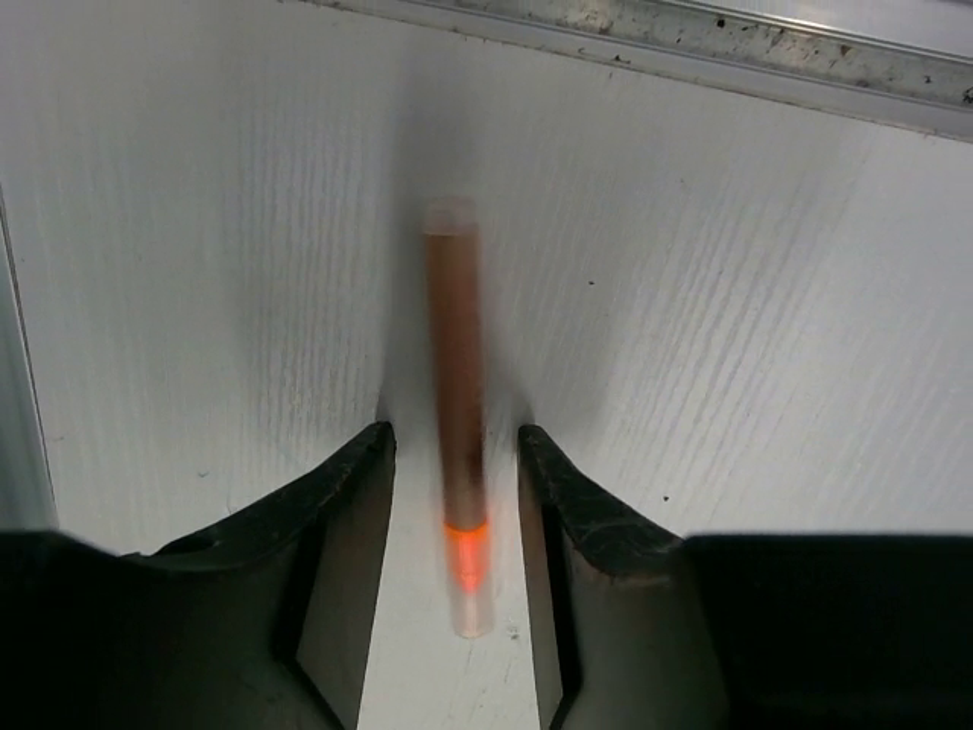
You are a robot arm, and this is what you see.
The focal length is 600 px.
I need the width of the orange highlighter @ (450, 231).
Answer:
Roughly 1.1 cm.
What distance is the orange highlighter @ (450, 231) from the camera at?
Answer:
12.7 cm, roughly.
